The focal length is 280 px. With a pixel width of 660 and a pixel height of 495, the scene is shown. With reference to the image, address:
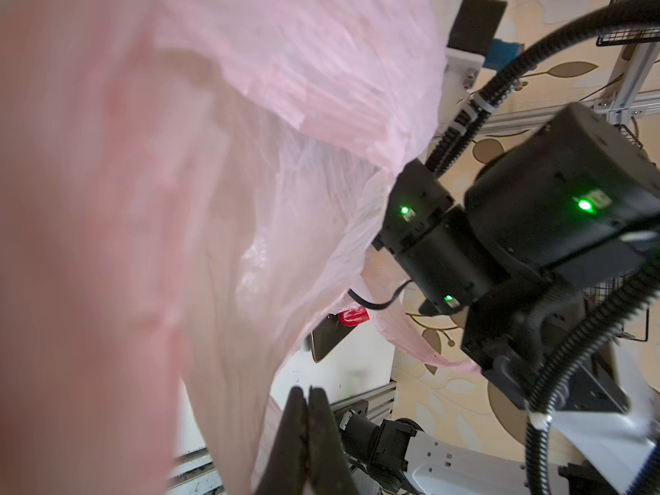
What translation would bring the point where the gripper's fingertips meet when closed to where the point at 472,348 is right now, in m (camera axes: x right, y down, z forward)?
(0.097, 0.009, 0.087)

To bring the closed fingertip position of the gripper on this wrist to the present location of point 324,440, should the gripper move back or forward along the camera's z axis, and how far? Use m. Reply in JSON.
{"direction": "back", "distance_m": 0.024}

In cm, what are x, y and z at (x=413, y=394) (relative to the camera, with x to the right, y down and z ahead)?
(22.7, 38.0, 78.1)

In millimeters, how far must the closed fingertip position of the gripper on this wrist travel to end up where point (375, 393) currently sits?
645

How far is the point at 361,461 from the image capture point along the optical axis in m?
0.476

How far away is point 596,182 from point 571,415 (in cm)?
14.3

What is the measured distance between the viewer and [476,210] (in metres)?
0.151

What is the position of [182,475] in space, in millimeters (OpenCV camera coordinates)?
(-145, 208, 257)

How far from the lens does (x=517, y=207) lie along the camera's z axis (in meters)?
0.137

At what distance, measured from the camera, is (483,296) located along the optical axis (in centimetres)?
18.7

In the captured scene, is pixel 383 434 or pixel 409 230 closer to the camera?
pixel 409 230

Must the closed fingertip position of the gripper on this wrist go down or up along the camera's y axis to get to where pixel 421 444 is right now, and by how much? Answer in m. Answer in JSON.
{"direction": "down", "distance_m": 0.228}

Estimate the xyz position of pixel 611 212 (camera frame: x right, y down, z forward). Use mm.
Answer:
(111, -13, 118)

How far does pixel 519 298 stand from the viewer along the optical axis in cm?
17.1

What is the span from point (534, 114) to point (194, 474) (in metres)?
0.993

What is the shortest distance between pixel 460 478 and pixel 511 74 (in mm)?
430

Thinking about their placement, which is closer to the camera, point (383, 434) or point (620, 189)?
point (620, 189)

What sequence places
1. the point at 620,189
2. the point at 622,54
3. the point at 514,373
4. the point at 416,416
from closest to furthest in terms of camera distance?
1. the point at 620,189
2. the point at 514,373
3. the point at 622,54
4. the point at 416,416

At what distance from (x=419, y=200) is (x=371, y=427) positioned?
46.2 centimetres

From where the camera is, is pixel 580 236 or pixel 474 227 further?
pixel 474 227

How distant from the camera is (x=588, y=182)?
0.381 feet

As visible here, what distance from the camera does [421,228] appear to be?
6.94 inches

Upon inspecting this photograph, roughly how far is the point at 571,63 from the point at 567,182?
736mm

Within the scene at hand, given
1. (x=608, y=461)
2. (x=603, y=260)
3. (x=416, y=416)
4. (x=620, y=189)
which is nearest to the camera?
(x=620, y=189)

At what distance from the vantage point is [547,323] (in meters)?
0.171

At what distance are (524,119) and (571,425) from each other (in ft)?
2.675

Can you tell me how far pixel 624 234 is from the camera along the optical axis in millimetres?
125
